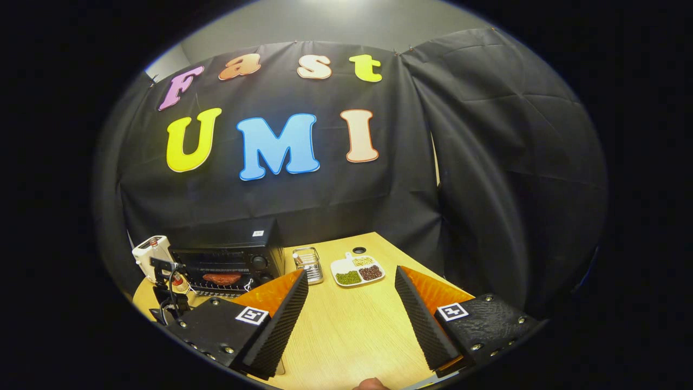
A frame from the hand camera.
**How far from the camera would you say the surface at (x=367, y=104) is? A rough figure will do.**
0.81m.

**how far away is the surface at (x=358, y=175) from the camera in this shot
A rough figure will do.**
0.81m.

**Give me the range from the camera to the surface at (x=385, y=175). A rough figure will do.**
0.86m.

**Estimate the distance that separates the surface at (x=385, y=175) and the surface at (x=367, y=104). A rough figure will do.**
0.45m.

**How far off is the surface at (x=271, y=110) from whoever took this picture? A rough figure will do.**
0.65m.

**Please tell me whether the surface at (x=462, y=193) or the surface at (x=213, y=216) is farther from the camera.**
The surface at (x=462, y=193).

**what is distance of the surface at (x=381, y=149) to the camera
A rough figure will do.**
0.85m.

